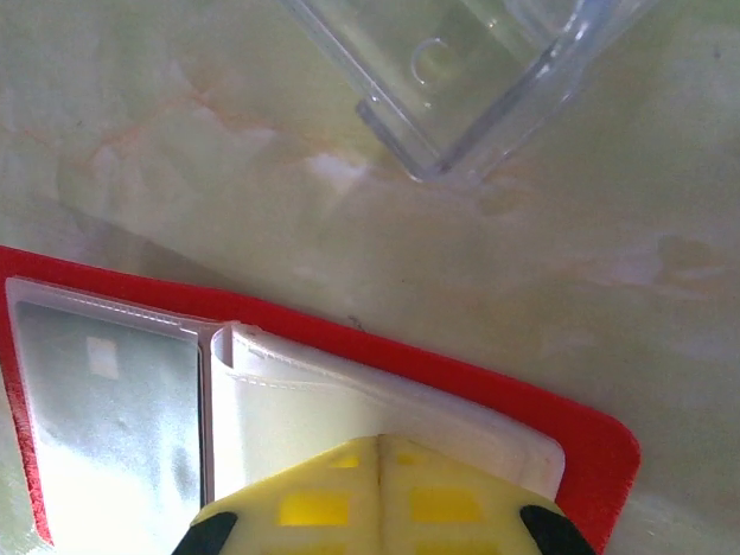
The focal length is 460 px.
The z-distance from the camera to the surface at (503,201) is 78 mm.
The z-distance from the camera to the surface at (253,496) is 68 mm.
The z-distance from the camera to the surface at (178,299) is 108 mm.
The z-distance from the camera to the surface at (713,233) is 67 mm.
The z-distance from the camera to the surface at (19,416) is 136 mm.
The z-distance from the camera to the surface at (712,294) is 69 mm.
